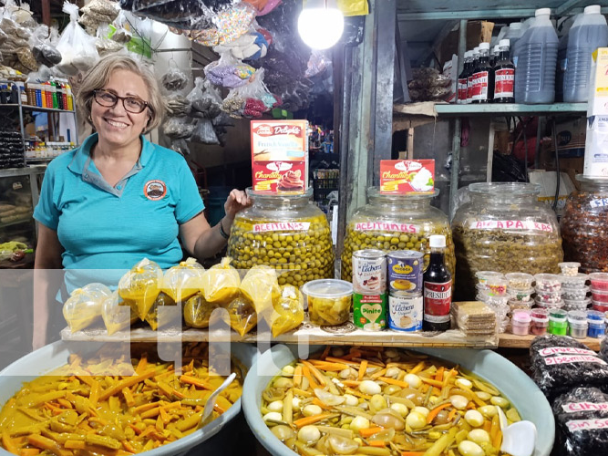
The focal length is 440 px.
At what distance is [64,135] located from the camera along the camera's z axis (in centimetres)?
614

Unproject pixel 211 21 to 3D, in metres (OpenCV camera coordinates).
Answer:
(-0.54, -1.21, 2.54)

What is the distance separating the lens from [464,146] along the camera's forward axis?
2.15 metres

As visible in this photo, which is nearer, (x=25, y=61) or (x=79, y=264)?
(x=79, y=264)

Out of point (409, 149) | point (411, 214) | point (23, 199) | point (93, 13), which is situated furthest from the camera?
point (23, 199)

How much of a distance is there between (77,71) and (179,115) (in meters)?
0.94

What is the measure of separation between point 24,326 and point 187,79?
2.73 metres

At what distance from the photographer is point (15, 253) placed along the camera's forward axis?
13.0ft

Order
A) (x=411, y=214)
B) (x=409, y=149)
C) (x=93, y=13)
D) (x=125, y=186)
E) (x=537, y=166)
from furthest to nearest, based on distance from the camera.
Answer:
(x=93, y=13)
(x=537, y=166)
(x=409, y=149)
(x=125, y=186)
(x=411, y=214)

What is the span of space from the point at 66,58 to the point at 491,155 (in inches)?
127

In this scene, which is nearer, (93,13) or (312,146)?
(93,13)

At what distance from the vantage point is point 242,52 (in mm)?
3283

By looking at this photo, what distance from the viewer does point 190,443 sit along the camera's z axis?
3.06 feet

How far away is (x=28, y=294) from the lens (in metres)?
3.88

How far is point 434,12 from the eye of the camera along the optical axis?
1951 mm

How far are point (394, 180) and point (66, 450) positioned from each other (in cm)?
115

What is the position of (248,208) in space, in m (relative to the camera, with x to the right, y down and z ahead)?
(-0.19, -0.07, 1.52)

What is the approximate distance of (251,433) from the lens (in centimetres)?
120

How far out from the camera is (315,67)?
357 cm

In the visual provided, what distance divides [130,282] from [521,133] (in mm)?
2578

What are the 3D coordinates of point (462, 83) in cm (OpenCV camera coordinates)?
(70, -63, 192)

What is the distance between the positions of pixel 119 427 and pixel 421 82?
1.73 metres

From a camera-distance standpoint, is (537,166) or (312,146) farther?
(312,146)
